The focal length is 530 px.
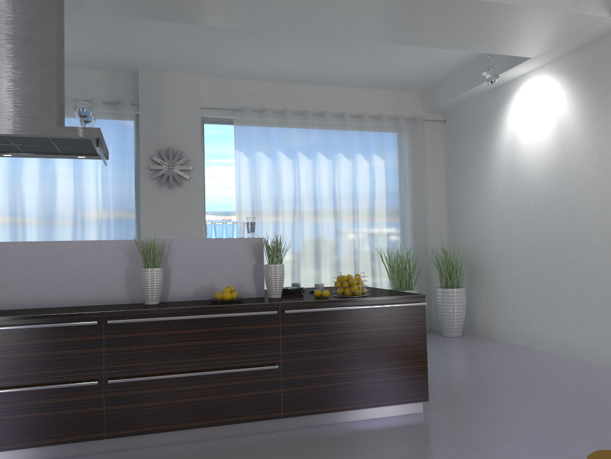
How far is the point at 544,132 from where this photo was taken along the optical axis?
19.4 ft

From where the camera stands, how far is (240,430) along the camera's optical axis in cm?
347

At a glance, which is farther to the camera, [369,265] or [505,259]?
[369,265]

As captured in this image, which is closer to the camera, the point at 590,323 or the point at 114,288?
the point at 114,288

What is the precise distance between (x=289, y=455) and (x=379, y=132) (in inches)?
210

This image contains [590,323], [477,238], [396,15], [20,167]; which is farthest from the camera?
[477,238]

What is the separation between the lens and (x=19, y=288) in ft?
11.5

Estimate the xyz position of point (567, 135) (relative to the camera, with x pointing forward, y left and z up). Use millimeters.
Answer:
(5603, -2777, 995)

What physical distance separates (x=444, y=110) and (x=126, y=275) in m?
5.60

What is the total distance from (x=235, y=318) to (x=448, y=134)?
5438mm

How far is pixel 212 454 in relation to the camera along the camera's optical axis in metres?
3.14

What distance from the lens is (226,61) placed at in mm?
6393

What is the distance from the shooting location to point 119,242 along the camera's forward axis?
3696 millimetres

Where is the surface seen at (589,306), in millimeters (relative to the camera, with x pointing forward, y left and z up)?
(5354, -2871, -782)

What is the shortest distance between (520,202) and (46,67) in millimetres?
5165

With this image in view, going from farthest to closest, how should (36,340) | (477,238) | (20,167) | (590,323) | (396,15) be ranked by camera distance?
1. (477,238)
2. (20,167)
3. (590,323)
4. (396,15)
5. (36,340)

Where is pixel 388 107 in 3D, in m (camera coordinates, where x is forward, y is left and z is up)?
(7.70, -1.20, 1.78)

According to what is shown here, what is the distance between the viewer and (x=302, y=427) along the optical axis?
11.8ft

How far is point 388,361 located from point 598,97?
3531 mm

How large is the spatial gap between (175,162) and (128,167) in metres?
0.57

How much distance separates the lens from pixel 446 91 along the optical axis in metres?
7.29

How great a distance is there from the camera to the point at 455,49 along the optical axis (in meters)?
5.38

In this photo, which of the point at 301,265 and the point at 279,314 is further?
the point at 301,265
